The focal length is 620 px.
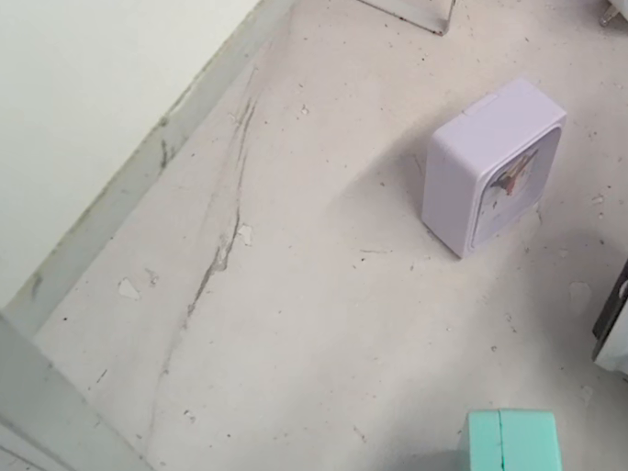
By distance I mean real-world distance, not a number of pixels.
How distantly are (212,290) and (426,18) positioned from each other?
0.677 feet

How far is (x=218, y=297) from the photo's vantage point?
0.952ft

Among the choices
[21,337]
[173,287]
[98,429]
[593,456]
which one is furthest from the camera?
[173,287]

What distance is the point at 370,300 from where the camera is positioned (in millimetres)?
287

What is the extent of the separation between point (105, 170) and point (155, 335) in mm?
169

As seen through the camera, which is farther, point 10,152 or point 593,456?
point 593,456

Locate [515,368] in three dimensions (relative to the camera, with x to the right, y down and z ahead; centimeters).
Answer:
(9.3, 5.7, 27.0)

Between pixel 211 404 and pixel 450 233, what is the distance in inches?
5.00

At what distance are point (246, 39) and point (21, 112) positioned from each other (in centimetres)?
4.7

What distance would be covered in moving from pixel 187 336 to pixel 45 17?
0.163m

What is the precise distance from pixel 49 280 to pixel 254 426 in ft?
0.527

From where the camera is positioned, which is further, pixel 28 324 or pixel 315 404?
pixel 315 404

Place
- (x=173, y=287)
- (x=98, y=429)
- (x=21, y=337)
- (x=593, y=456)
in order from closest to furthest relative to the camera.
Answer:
(x=21, y=337) → (x=98, y=429) → (x=593, y=456) → (x=173, y=287)

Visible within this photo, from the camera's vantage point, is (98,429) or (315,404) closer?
(98,429)

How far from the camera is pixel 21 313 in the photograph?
0.375ft

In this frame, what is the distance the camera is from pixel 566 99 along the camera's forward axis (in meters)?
0.347

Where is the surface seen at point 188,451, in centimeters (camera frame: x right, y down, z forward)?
(-4.7, 8.0, 25.8)

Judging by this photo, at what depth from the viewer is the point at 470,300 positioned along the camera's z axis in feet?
0.939

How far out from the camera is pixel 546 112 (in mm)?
262

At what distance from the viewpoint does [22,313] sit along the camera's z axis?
0.375 ft

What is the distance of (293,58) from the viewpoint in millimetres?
360

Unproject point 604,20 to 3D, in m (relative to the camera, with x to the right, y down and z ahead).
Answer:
(0.191, -0.132, 0.375)

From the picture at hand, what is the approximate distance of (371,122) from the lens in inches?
13.30
